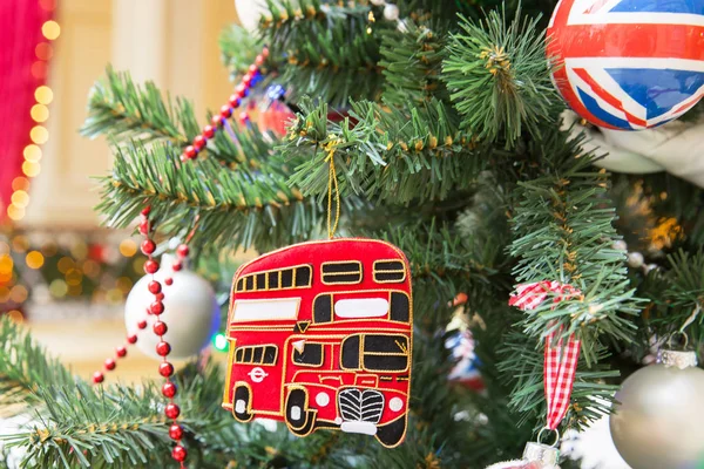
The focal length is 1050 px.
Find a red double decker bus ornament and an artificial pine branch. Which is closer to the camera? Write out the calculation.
Red double decker bus ornament: at (324, 339), depth: about 60.1 cm
Artificial pine branch: at (573, 260), depth: about 54.4 cm
Compare the depths: 54.4 < 60.1
Closer: artificial pine branch
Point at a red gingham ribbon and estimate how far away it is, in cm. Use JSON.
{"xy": [554, 352], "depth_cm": 52.9}
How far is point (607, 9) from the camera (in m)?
0.56
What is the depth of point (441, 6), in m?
0.68
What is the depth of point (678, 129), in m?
0.64
